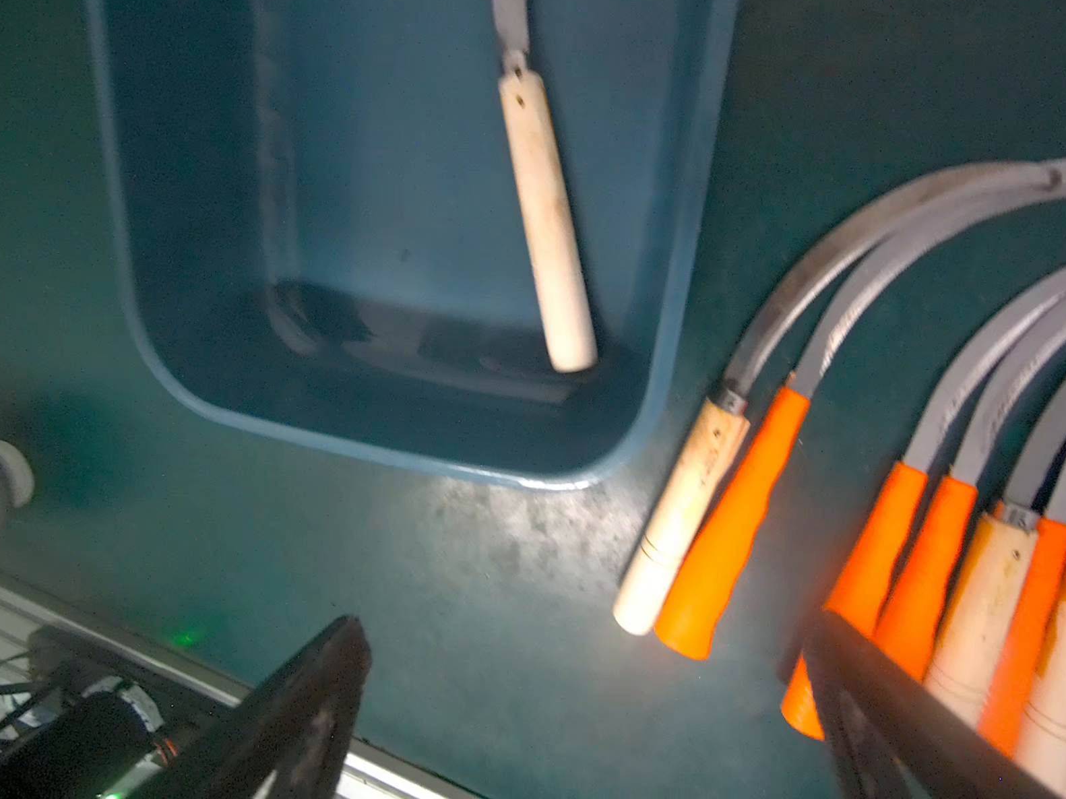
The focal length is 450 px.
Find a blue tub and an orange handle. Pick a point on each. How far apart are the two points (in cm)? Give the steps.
Blue tub: pixel (330, 286), depth ≈ 26.0 cm
Orange handle: pixel (698, 598), depth ≈ 23.9 cm
Gap in the image plane ≈ 25.8 cm
Depth gap = 26.0 - 23.9 = 2.1 cm
Straight-line distance = √(gap in the image plane² + depth gap²) = √(25.8² + 2.1²) = 25.9 cm
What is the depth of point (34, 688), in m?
0.345
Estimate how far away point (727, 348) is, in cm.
23.0
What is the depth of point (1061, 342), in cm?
20.0
